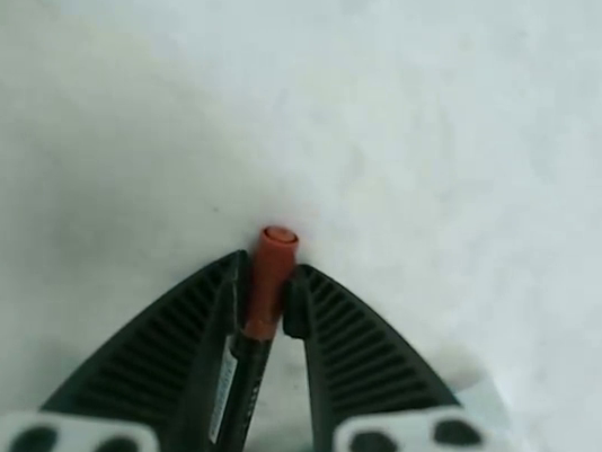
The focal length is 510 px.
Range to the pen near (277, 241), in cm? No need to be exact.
13 cm from the camera.
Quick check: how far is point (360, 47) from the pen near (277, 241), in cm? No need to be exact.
The distance is about 5 cm.
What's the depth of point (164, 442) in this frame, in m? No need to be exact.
0.08 m, roughly.
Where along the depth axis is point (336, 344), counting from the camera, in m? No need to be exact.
0.10 m.
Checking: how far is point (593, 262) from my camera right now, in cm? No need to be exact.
About 13 cm.
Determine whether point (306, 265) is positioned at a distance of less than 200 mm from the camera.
Yes.
